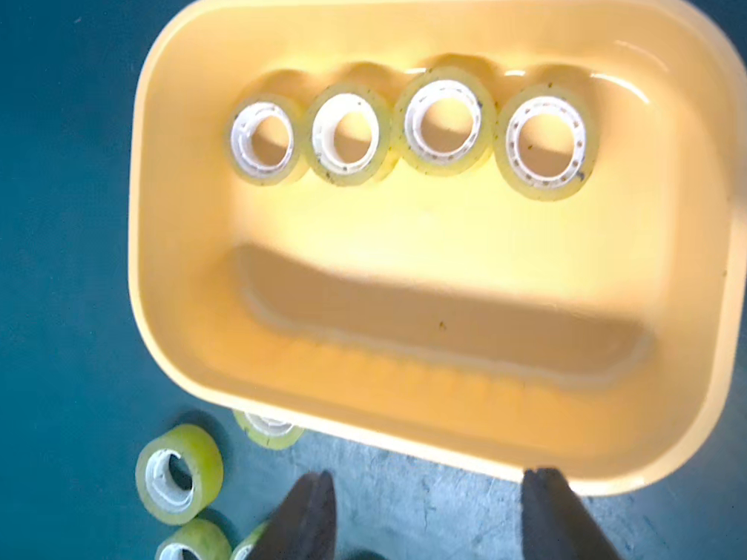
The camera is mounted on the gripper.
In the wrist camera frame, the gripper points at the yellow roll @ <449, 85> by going up.
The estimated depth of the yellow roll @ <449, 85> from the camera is 8.9 inches.
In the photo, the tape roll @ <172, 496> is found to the left of the gripper.
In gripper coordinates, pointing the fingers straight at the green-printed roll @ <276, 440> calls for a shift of 2.9 inches to the left and 4.8 inches down.
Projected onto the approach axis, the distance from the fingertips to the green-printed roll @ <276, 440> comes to 5.1 inches.
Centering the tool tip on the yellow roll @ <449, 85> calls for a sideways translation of 0.6 inches to the right.
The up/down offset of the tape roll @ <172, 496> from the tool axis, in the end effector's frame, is 6.8 inches down.
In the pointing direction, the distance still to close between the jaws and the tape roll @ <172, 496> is 5.3 inches.
